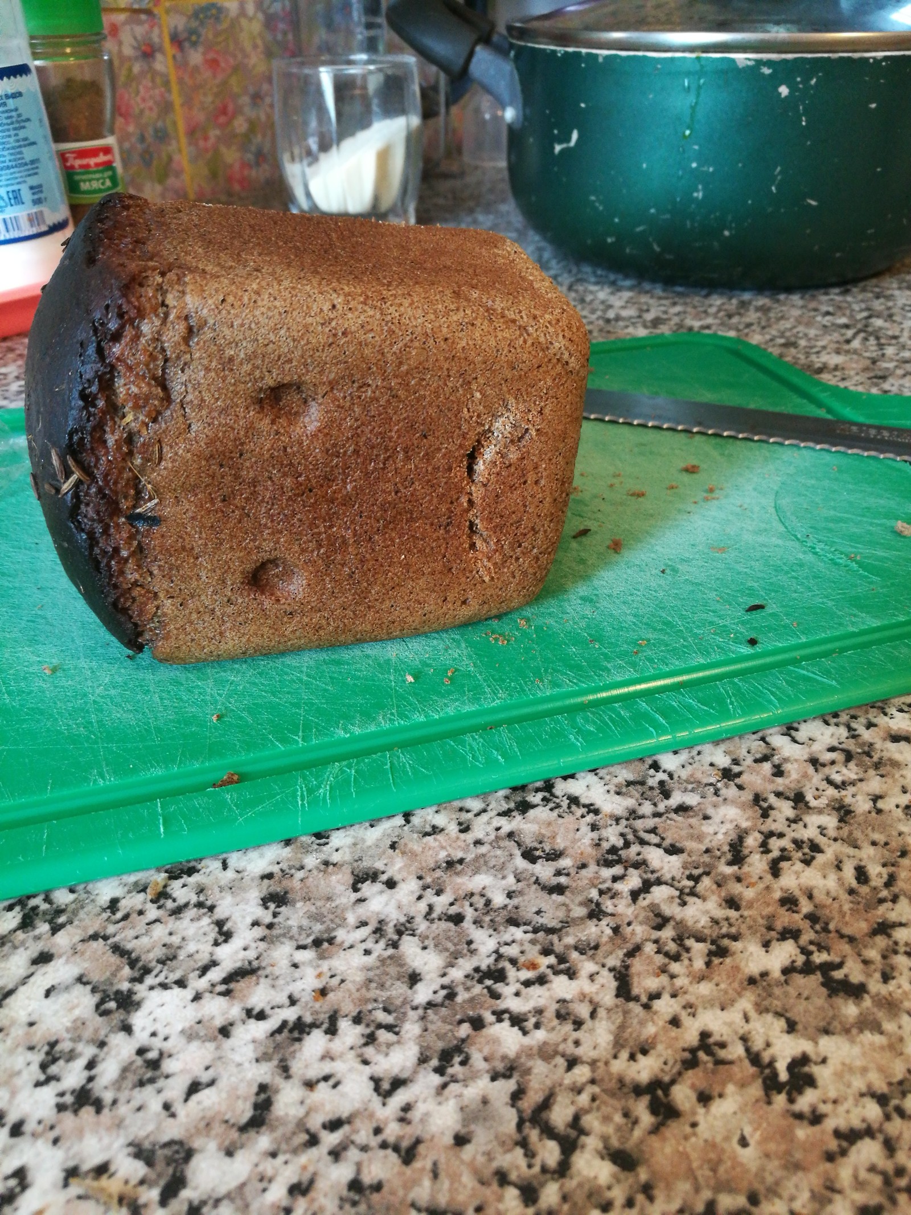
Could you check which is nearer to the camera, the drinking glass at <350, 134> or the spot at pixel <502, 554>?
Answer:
The spot at pixel <502, 554> is nearer.
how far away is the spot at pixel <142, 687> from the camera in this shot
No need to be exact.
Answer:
Approximately 41 cm.
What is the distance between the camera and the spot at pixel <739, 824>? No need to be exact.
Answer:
Around 37 cm.
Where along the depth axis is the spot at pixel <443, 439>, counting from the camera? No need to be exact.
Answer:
Somewhere near 40 cm.
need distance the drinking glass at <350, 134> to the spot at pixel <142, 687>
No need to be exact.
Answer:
Looks like 34 cm.
